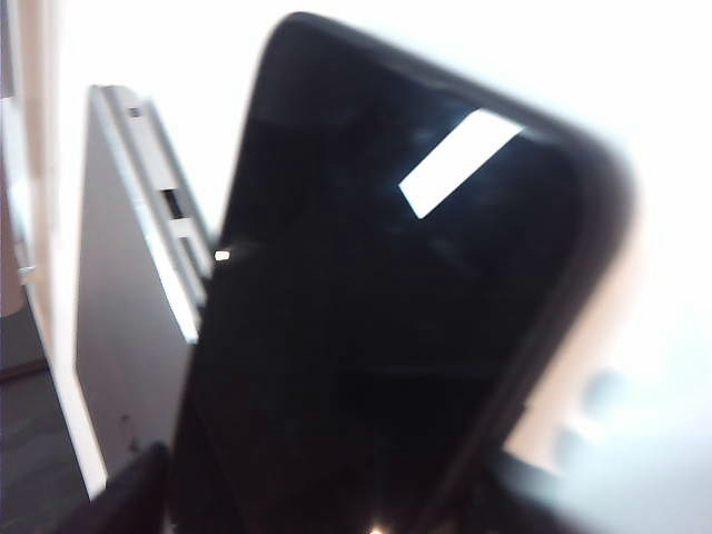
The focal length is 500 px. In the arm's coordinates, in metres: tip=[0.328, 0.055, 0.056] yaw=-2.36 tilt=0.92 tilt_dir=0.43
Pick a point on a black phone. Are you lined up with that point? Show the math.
Black phone: pixel (421, 230)
Where the gripper would land if it went straight down: (358, 441)
Offset right in the picture ≈ 0.011 m
Offset up in the picture ≈ 0.045 m
Picture right, in the arm's axes = (cos(yaw), sin(yaw)) = (cos(-2.36), sin(-2.36)) = (-0.710, -0.704)
Picture up, in the arm's axes = (-sin(yaw), cos(yaw)) = (0.704, -0.710)
Move = offset right × picture right + offset up × picture up = 0.011 × (-0.710, -0.704) + 0.045 × (0.704, -0.710) = (0.024, -0.040) m
Goal = tip + move = (0.328, 0.055) + (0.024, -0.040) = (0.352, 0.015) m
Length of the move = √(0.024² + (-0.040)²) = 0.047 m
Lined up (within 0.02 m)? 0.047 ≥ 0.02, so no
